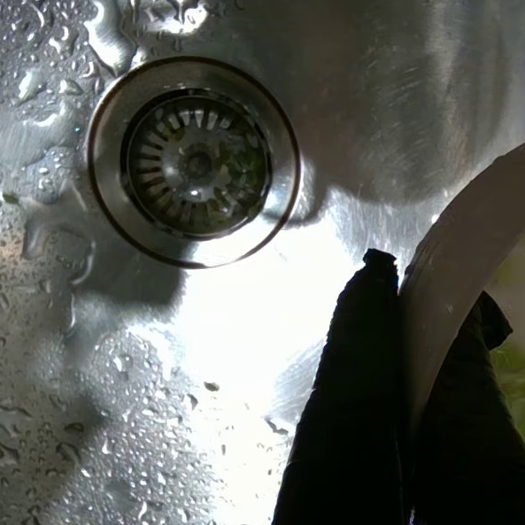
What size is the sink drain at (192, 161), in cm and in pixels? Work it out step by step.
Actual span ≈ 11.8 cm
Edges: (170, 60), (216, 265)
Span in pixels = √((216 − 170)² + (265 − 60)²) = 210 px
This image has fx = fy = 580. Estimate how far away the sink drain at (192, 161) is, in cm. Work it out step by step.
Depth = focal length × actual span / span in pixels = 580 × 11.8 / 210 = 32.6 cm
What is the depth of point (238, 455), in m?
0.415
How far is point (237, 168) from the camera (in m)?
0.345
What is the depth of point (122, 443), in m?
0.390
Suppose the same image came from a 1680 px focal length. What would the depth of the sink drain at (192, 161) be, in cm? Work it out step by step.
Depth = focal length × actual span / span in pixels = 1680 × 11.8 / 210 = 94.4 cm
